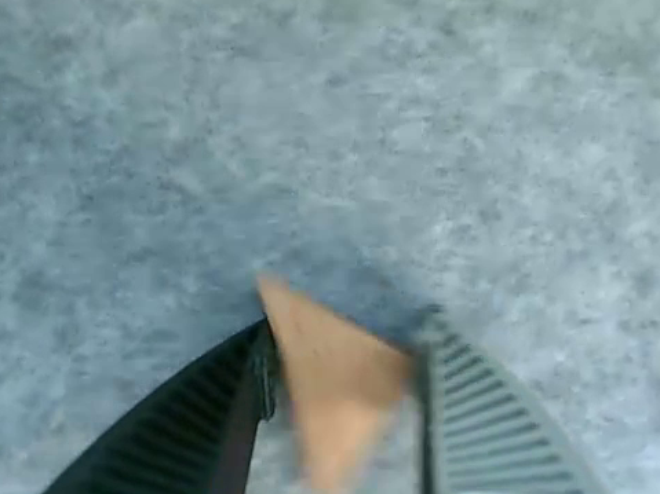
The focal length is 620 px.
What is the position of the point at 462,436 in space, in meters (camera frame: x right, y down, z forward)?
(0.020, 0.028, 0.093)

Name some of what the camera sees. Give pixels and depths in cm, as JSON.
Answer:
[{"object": "tan triangle", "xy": [336, 384], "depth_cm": 11.8}]

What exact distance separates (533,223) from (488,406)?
0.133 ft

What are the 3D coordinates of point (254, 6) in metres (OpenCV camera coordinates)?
(-0.014, -0.044, 0.113)

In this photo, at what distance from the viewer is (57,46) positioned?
0.365 ft

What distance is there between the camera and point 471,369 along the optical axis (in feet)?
0.36

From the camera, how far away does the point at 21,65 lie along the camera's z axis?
0.11 metres

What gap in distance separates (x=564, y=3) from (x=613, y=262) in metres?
0.05

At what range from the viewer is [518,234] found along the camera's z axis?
0.12 metres

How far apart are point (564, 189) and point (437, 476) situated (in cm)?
6.4

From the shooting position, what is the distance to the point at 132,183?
0.378 feet

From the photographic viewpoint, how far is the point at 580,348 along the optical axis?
127 millimetres

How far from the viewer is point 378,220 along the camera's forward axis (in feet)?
0.40

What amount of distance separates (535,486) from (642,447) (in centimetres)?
6.2

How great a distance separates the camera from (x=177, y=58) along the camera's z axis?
0.11m
